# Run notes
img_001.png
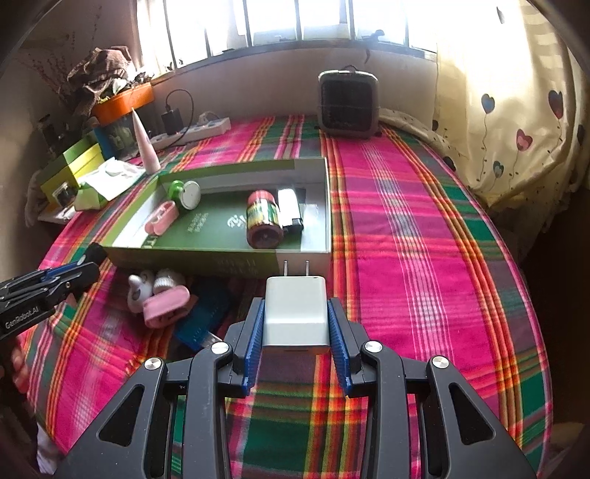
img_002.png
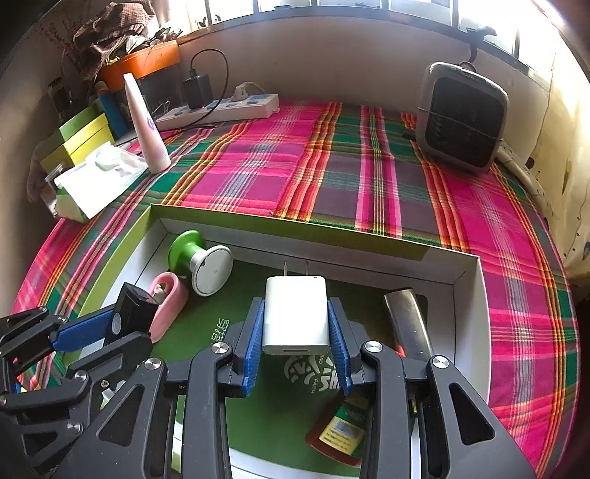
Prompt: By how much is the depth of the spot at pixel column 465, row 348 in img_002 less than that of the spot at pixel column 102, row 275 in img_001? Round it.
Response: 0.11 metres

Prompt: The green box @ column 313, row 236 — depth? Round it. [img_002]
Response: 0.13 metres

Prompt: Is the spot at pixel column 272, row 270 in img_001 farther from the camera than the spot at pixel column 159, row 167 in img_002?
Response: No

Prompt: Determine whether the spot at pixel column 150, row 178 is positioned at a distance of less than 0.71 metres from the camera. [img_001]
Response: Yes

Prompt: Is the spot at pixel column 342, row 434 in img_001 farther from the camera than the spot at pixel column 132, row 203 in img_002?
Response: No

